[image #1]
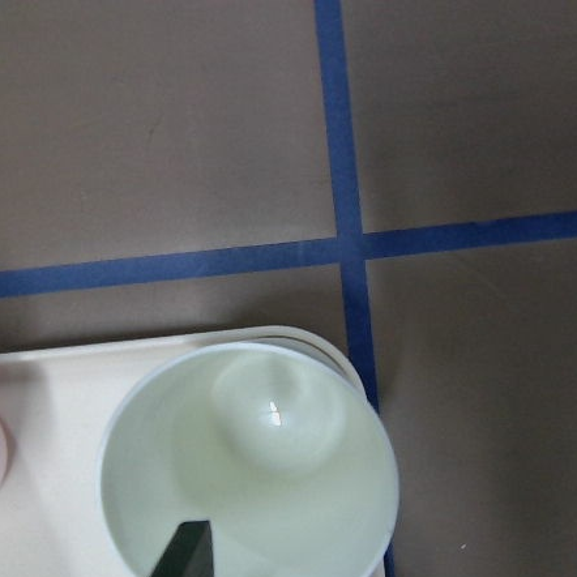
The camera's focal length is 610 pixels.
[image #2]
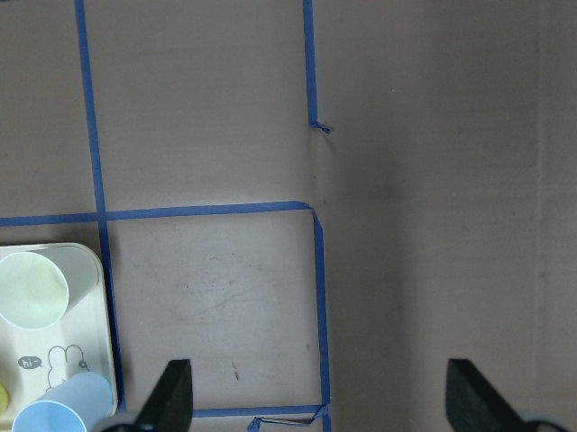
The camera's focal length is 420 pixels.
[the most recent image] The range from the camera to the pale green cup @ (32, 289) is 43.9 centimeters.
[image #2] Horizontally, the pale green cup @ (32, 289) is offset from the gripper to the left.
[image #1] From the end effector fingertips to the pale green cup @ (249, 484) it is 9.1 centimeters.
